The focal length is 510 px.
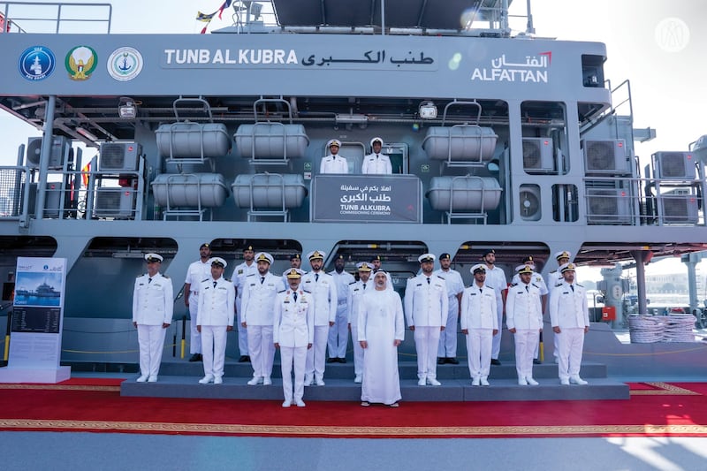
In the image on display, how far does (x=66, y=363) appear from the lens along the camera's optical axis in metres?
8.17

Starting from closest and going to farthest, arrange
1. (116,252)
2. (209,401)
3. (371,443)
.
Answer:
1. (371,443)
2. (209,401)
3. (116,252)

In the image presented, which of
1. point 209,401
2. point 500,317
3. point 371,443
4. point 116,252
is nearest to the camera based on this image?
point 371,443

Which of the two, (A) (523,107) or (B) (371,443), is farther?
(A) (523,107)

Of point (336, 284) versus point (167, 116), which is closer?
point (336, 284)

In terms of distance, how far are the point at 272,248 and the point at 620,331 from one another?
980 centimetres

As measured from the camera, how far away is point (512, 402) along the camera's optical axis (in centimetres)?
632

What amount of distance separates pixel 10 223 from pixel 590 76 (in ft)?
32.3

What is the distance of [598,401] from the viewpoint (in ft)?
21.0

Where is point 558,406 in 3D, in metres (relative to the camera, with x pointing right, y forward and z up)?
(2.45, 6.10, -2.04)

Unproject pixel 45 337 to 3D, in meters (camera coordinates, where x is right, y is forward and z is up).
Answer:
(-4.54, 7.52, -1.50)

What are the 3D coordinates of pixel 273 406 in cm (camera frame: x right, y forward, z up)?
(-93, 593, -200)

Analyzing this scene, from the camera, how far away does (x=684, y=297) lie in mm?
67062

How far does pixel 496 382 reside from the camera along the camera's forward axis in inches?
269

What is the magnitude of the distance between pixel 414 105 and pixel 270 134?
2.71m

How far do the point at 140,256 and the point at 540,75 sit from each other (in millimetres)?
7479

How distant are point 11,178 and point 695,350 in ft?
37.3

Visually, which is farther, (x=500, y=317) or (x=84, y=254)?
(x=84, y=254)

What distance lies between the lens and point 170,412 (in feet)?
18.4

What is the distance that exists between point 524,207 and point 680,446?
4518mm

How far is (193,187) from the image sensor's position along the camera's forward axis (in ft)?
26.8

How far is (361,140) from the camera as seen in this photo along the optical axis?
9461 millimetres

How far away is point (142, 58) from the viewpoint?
27.6 feet
